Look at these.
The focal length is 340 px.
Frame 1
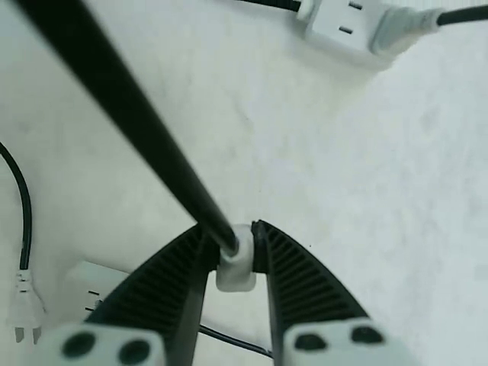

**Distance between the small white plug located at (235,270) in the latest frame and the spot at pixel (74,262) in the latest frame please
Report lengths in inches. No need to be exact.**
6

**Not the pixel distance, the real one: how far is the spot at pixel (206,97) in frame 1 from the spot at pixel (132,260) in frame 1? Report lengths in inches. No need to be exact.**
5

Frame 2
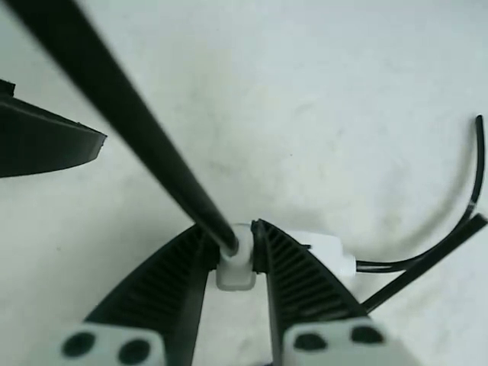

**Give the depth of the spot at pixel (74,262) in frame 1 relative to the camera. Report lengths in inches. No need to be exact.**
9

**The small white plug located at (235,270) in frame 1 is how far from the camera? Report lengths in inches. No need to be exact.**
5

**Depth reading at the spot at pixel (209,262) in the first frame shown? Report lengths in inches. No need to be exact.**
5

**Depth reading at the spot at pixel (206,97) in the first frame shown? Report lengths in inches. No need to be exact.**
8

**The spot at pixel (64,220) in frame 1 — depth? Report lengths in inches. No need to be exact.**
9

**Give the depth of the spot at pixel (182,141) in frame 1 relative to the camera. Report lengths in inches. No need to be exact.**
8

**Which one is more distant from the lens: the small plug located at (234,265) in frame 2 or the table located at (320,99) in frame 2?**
table

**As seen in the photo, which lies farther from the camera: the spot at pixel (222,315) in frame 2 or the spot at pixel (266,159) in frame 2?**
spot at pixel (266,159) in frame 2

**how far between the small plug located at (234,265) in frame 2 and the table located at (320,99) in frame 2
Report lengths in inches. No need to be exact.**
5

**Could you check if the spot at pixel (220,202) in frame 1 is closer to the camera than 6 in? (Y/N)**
N

